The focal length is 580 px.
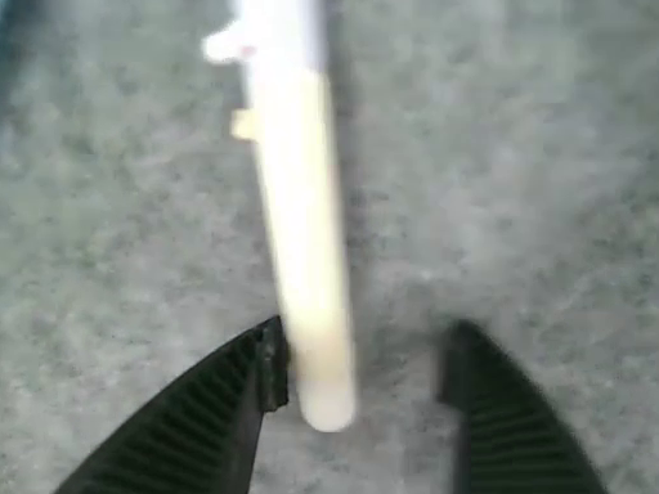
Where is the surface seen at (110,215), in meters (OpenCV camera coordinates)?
(-0.040, -0.006, 0.107)

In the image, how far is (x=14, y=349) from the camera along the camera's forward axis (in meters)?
0.118

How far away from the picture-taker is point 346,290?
0.372 feet

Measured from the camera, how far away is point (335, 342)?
113 millimetres

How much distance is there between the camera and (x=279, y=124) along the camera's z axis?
93mm

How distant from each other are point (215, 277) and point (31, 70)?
47 millimetres

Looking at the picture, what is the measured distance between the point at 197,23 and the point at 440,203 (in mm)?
53

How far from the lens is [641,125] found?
0.343 feet

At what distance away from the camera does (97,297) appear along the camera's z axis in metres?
0.114

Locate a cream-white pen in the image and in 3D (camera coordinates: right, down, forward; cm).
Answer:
[295, 234], at (-0.6, -0.2, 10.1)

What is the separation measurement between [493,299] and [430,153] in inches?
1.35

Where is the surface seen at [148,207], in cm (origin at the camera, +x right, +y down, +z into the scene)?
(-3.3, -0.7, 10.7)

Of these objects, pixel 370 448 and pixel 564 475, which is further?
pixel 370 448

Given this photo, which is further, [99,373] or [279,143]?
[99,373]

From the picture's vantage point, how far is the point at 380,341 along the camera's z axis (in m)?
0.121

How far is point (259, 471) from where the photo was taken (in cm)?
13.5

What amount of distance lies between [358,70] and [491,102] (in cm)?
2.4

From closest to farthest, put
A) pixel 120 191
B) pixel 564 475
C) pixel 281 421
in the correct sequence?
pixel 564 475 → pixel 120 191 → pixel 281 421
